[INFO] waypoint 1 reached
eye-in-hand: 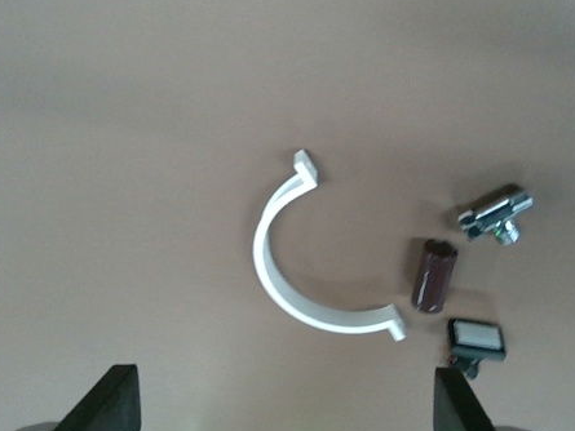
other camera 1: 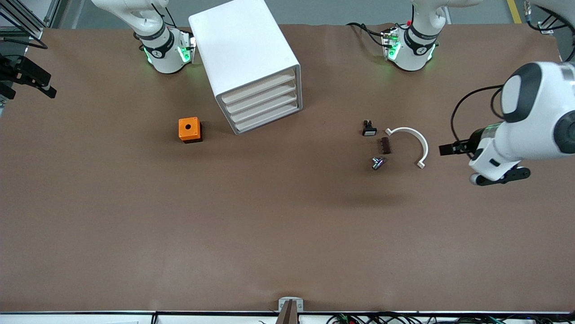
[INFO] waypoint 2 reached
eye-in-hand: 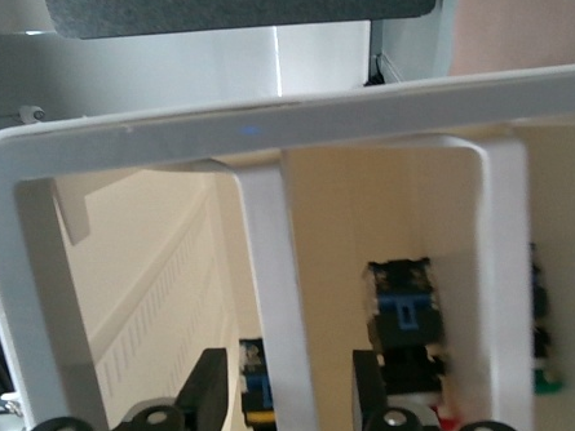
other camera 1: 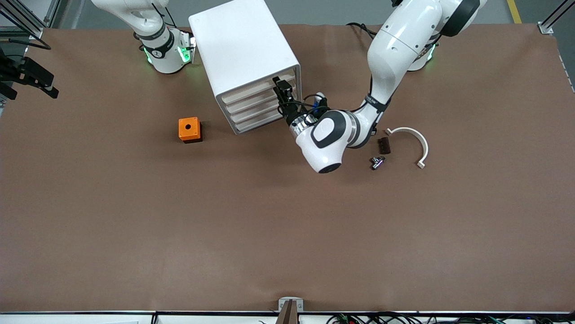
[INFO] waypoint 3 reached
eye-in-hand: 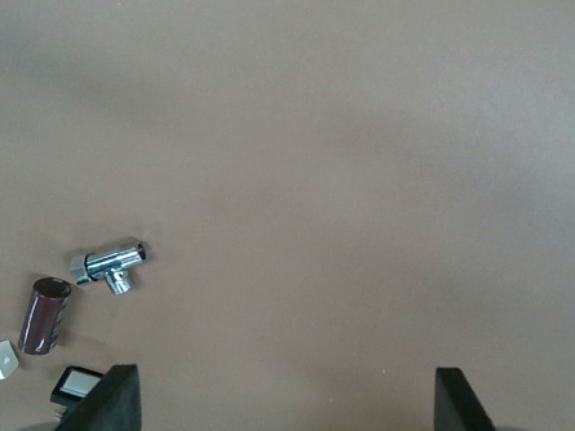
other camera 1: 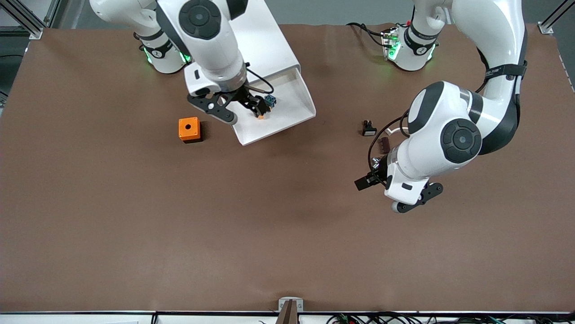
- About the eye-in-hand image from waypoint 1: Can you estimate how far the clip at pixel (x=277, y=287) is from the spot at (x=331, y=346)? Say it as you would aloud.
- ten centimetres
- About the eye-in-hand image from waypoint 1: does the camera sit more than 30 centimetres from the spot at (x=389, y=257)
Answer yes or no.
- yes
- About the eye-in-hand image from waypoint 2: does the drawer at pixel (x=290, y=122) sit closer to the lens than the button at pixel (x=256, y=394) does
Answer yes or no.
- yes
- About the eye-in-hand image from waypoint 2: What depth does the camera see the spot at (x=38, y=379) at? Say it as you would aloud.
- fourteen centimetres
